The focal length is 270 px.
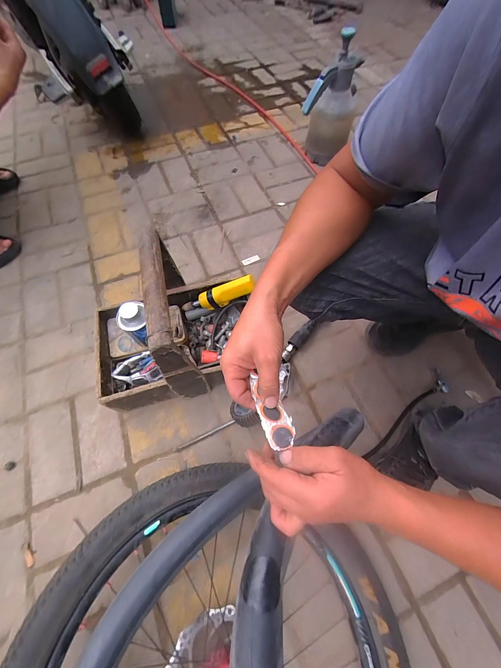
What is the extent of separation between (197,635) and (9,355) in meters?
0.70

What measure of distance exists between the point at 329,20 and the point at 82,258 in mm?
2040

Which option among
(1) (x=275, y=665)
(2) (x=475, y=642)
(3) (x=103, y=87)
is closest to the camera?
(1) (x=275, y=665)

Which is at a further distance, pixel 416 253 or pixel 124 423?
pixel 124 423

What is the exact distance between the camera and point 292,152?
1030mm

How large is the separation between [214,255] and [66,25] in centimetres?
71.5

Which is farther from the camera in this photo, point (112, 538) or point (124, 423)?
point (124, 423)

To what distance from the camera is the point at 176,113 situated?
1.05 metres

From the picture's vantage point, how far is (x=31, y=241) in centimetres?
81.9

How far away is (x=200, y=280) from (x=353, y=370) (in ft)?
1.56

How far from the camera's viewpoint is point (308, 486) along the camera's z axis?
0.24m

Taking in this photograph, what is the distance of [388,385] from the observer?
61.5cm

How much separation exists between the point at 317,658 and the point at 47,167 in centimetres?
145.8

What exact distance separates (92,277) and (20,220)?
15.81 inches

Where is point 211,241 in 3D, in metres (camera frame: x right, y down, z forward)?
(-0.120, -0.283, 0.818)

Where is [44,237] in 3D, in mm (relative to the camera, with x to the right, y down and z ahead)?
(-632, -296, 818)

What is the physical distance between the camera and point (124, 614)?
33.3 cm

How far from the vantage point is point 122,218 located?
2.829 feet

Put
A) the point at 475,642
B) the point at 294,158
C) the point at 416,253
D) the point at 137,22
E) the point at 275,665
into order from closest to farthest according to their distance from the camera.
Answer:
the point at 275,665 < the point at 416,253 < the point at 475,642 < the point at 294,158 < the point at 137,22

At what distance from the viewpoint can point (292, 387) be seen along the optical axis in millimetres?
614

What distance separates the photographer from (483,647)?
0.43 metres

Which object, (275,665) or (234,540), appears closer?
(275,665)

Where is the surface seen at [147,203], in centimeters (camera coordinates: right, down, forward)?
(-34.3, -43.6, 89.1)
